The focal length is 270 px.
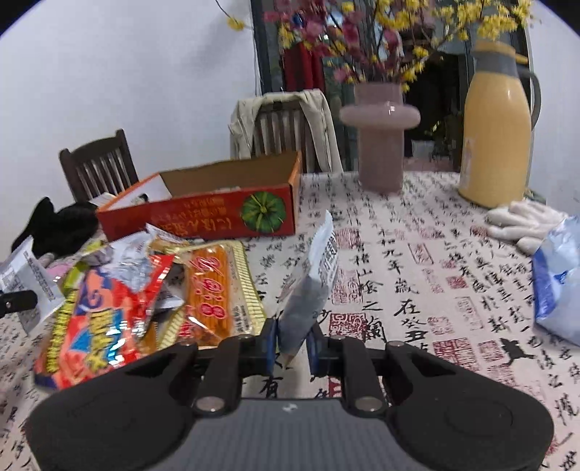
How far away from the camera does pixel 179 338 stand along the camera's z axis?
191mm

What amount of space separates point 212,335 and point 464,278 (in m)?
0.250

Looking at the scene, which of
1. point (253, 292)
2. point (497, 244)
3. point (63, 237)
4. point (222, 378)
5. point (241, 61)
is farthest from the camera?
point (241, 61)

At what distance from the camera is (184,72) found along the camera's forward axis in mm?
1377

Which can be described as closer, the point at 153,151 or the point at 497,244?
the point at 497,244

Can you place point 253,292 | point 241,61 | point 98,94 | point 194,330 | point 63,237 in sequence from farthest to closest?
point 241,61
point 98,94
point 63,237
point 253,292
point 194,330

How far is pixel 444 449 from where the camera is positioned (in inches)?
1.43

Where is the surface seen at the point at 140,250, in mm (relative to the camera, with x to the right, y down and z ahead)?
(-171, -13, 272)

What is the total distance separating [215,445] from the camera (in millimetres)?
42

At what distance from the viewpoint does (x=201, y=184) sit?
544 millimetres

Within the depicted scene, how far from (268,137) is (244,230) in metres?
1.039

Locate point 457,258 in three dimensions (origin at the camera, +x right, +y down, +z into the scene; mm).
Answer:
(193, -4, 271)

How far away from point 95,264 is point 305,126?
44.81 inches

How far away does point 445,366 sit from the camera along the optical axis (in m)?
0.069

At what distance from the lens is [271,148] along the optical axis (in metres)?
1.247

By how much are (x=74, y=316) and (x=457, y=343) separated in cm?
30.2

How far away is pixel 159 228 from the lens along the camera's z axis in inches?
14.11

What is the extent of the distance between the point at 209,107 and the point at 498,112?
173.7cm

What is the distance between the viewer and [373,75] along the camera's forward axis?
364mm

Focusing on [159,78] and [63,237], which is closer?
[63,237]

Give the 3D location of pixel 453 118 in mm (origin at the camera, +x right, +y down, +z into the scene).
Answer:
(2141, -1891, 2726)

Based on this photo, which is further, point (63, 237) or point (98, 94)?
point (98, 94)

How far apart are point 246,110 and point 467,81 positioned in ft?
10.145
